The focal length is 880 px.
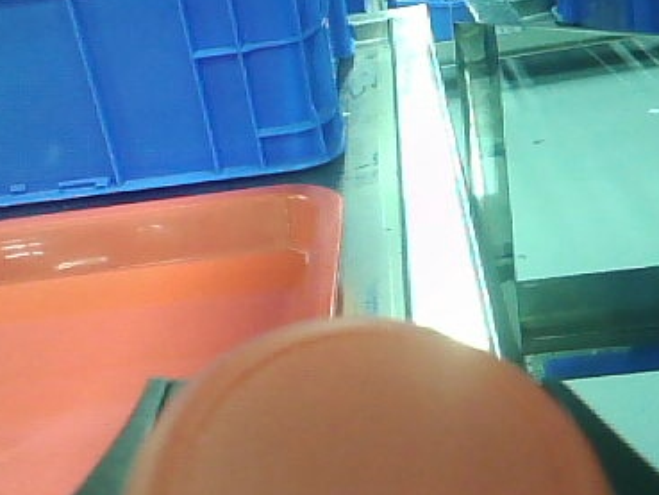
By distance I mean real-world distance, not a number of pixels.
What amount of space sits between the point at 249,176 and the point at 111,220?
0.119m

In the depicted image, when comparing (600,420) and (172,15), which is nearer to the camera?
(600,420)

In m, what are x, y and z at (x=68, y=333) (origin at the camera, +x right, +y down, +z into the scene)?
(-0.124, 0.041, 0.431)

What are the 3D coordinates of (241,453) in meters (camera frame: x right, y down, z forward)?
(-0.008, 0.018, 0.079)

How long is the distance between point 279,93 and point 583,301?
0.509m

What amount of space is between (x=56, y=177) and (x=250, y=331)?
0.783 ft

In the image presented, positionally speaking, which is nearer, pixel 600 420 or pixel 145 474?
pixel 145 474

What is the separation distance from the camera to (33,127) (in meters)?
0.561

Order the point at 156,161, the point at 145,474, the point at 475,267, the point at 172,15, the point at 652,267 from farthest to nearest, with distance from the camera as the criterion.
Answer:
the point at 652,267 > the point at 156,161 > the point at 172,15 > the point at 475,267 > the point at 145,474

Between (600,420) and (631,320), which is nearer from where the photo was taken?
(600,420)

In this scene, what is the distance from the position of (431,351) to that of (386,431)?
1.1 cm

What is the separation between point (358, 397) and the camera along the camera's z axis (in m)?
0.083

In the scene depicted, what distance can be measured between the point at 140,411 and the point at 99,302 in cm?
35.7

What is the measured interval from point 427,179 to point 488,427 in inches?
15.49

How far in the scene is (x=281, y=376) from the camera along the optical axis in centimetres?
8.5

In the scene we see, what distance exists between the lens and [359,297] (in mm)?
411

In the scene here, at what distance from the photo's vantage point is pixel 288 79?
53.7cm

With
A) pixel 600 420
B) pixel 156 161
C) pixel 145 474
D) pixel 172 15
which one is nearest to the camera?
pixel 145 474

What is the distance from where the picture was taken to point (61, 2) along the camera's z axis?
0.522 metres

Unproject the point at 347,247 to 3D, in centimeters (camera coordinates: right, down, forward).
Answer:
(1.0, 0.0, 46.0)

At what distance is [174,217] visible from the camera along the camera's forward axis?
0.466 meters

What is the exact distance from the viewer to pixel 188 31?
0.524 metres

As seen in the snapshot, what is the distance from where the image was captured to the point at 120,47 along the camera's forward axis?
53.3cm
